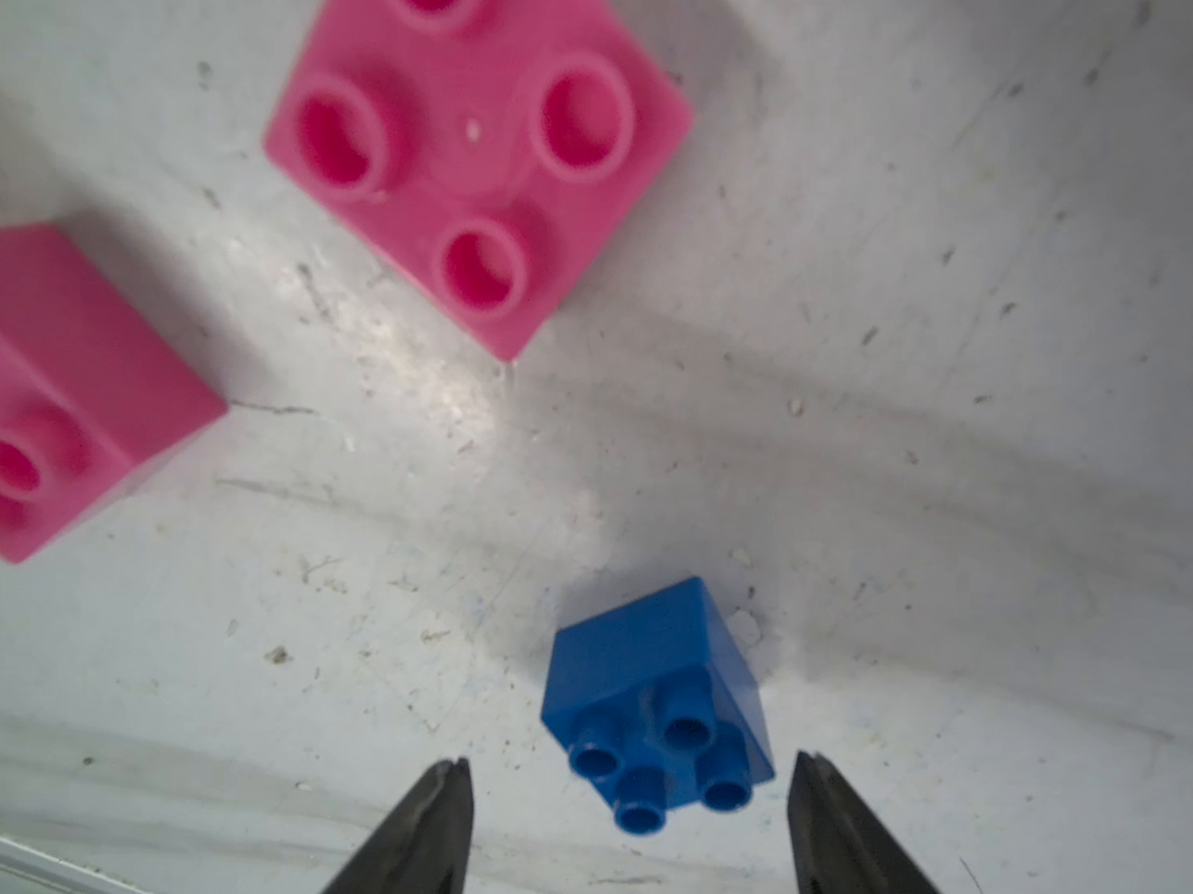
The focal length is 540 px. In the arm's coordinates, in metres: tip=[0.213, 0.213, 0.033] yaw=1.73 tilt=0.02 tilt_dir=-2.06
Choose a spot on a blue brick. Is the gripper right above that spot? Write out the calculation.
Blue brick: at (652, 702)
Going straight down, the gripper lands at: (630, 792)
Offset right in the image ~ 0.003 m
Offset up in the image ~ 0.021 m
Image right, in the arm's axes = (cos(yaw), sin(yaw)) = (cos(1.73), sin(1.73)) = (-0.159, 0.987)
Image up, in the arm's axes = (-sin(yaw), cos(yaw)) = (-0.987, -0.159)
Move = offset right * image right + offset up * image up = 0.003 * (-0.159, 0.987) + 0.021 * (-0.987, -0.159) = (-0.021, 0.000) m
Goal = tip + move = (0.213, 0.213) + (-0.021, 0.000) = (0.192, 0.213) m
Length of the move = sqrt((-0.021)**2 + 0.000**2) = 0.021 m
Lined up (within 0.02 m)? 0.021 >= 0.02, so no
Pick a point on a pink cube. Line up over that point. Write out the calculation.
Pink cube: at (34, 394)
Going straight down, the gripper lands at: (630, 792)
Offset right in the image ~ -0.073 m
Offset up in the image ~ 0.067 m
Image right, in the arm's axes = (cos(yaw), sin(yaw)) = (cos(1.73), sin(1.73)) = (-0.159, 0.987)
Image up, in the arm's axes = (-sin(yaw), cos(yaw)) = (-0.987, -0.159)
Move = offset right * image right + offset up * image up = -0.073 * (-0.159, 0.987) + 0.067 * (-0.987, -0.159) = (-0.055, -0.083) m
Goal = tip + move = (0.213, 0.213) + (-0.055, -0.083) = (0.158, 0.130) m
Length of the move = sqrt((-0.055)**2 + (-0.083)**2) = 0.100 m
Lined up to begin with (within 0.02 m)? 0.100 >= 0.02, so no
